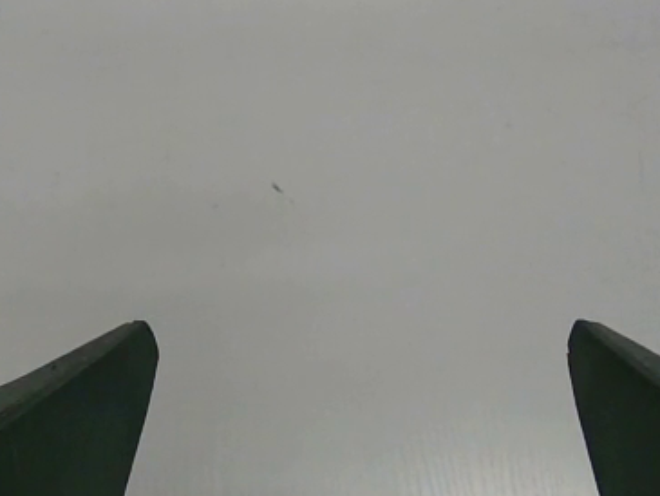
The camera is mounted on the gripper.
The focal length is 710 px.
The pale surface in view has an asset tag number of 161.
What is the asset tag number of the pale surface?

161

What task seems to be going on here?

No clear task is visible

Looking at this photo, what's the depth of the spot at <527, 209>? Measure in centimetres.

About 37.7 centimeters from the camera.

how far away is the spot at <626, 221> from the camera in this shot
Measure in centimetres.

Around 37.6 centimeters.

which of the spot at <427, 134> and the spot at <597, 400> does the camera see from farther away

The spot at <427, 134> is the more distant one.

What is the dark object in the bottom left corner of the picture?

It looks like one of the gripper's fingers.

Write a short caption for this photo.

Open gripper over a bare pale surface

